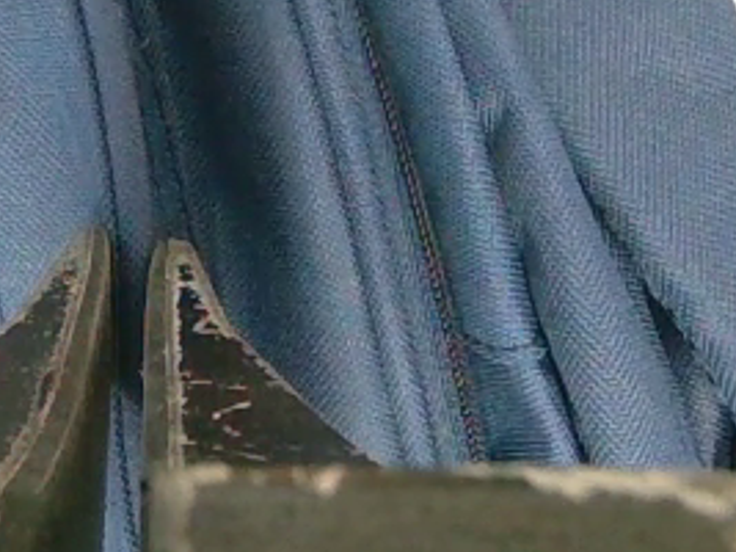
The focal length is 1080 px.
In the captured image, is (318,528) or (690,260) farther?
(690,260)

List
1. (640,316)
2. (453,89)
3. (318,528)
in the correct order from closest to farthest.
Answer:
1. (318,528)
2. (453,89)
3. (640,316)

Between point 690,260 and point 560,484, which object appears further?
point 690,260

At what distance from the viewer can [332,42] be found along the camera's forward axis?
0.161 metres

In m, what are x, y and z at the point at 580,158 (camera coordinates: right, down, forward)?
(0.034, -0.020, 0.185)

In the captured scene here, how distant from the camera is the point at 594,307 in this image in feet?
0.605

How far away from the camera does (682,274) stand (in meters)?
0.190

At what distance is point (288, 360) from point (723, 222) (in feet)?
0.260

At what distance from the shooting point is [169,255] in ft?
0.434

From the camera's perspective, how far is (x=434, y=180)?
17.3cm

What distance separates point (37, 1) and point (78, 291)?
0.057m

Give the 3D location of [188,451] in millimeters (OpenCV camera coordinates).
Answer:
(-13, 13, 79)

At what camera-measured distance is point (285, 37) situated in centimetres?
15.9

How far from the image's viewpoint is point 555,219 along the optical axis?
0.595 feet

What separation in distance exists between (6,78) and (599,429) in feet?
0.359

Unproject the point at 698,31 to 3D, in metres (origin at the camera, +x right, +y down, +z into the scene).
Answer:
(0.056, -0.042, 0.193)

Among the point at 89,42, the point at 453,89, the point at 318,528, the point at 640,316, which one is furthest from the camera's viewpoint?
the point at 640,316

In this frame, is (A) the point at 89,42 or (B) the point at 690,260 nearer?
(A) the point at 89,42

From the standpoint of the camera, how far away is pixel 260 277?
166 mm

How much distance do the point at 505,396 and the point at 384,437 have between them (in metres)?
0.024

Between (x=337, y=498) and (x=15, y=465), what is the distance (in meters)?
0.045

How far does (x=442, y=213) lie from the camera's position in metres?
0.175

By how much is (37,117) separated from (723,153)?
0.379 feet
